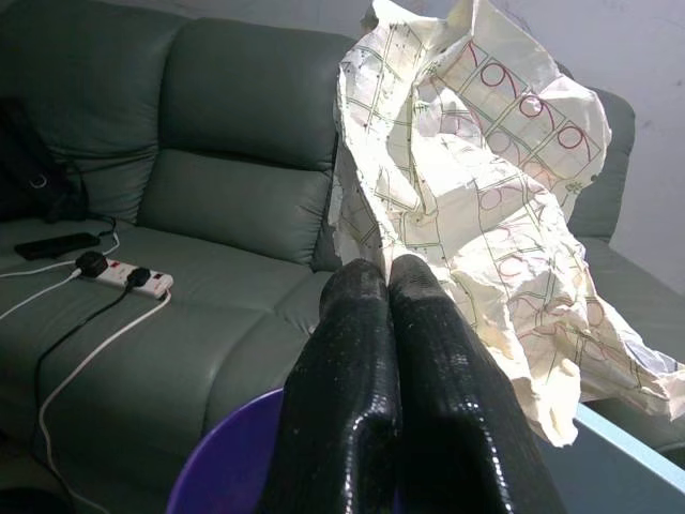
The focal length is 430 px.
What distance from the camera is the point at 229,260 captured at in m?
1.031

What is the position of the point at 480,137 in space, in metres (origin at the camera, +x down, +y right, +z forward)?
(-0.042, 0.051, 0.161)

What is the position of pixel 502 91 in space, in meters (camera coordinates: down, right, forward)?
(-0.056, 0.057, 0.154)

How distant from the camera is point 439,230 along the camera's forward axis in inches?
5.69

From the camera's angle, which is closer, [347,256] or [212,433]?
[347,256]

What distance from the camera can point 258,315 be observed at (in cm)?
83.7

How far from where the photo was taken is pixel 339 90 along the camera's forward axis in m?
0.133

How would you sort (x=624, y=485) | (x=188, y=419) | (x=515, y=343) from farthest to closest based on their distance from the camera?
(x=188, y=419) → (x=624, y=485) → (x=515, y=343)

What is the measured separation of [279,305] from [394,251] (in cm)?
79.5

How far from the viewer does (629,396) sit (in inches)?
4.87

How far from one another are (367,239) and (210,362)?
65.1 cm

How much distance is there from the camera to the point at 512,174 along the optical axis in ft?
0.514

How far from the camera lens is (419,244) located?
0.463 ft

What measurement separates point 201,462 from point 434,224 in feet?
1.072

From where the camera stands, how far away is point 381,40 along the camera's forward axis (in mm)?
137

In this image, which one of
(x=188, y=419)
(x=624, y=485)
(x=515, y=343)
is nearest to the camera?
(x=515, y=343)

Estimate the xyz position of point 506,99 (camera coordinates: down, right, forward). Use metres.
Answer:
(-0.054, 0.059, 0.155)

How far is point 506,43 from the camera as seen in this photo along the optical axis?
0.488ft

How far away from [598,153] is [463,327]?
12.4 centimetres

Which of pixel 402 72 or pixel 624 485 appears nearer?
pixel 402 72

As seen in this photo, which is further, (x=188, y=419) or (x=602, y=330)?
(x=188, y=419)

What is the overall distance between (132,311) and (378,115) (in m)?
0.780

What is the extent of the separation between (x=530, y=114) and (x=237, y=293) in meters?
0.809
